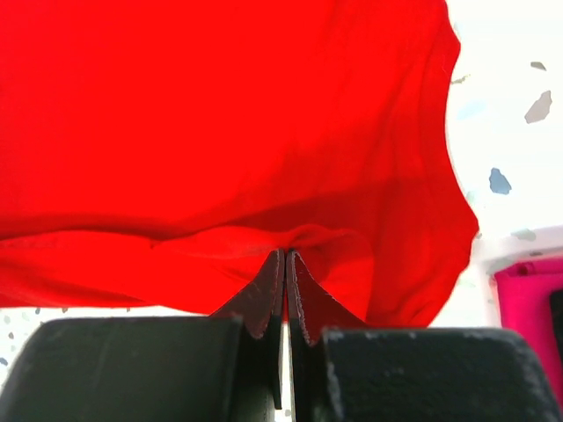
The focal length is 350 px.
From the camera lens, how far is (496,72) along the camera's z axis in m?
0.23

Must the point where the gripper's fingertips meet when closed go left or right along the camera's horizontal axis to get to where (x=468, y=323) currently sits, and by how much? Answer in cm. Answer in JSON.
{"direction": "right", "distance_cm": 1.9}

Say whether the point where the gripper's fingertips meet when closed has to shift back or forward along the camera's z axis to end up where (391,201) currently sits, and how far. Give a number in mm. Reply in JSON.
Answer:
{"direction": "forward", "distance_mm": 122}

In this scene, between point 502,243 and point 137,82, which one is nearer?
point 502,243

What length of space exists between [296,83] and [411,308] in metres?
0.20

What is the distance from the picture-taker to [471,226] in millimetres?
257

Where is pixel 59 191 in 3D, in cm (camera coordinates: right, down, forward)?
(-23.7, -2.6, 35.4)

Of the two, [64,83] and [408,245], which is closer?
[408,245]

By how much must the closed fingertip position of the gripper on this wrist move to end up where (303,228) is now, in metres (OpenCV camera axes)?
(0.014, -0.008, 0.141)

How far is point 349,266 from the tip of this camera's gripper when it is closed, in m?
0.15

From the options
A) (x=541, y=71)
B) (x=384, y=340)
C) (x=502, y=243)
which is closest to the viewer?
(x=384, y=340)

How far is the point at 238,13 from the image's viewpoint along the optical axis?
25.9cm

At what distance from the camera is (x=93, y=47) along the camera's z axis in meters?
0.30

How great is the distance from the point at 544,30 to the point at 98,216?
0.39 metres

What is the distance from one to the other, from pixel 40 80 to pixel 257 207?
9.58 inches

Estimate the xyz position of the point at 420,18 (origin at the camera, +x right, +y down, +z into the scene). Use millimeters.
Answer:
(88, -133, 229)

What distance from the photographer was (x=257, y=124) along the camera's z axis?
0.927 ft

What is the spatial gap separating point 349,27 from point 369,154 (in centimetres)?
9.0

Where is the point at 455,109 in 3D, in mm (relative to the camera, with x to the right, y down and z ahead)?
(117, -75, 240)

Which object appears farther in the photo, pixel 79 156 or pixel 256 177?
pixel 79 156

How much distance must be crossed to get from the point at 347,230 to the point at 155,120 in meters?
0.19

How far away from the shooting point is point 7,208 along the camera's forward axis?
37.0 cm

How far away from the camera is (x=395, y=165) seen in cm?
26.3

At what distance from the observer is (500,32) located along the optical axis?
221 millimetres

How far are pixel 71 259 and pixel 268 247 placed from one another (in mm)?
217

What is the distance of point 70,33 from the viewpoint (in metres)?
0.30

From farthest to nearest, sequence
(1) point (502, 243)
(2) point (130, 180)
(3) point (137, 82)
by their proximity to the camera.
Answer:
1. (2) point (130, 180)
2. (3) point (137, 82)
3. (1) point (502, 243)
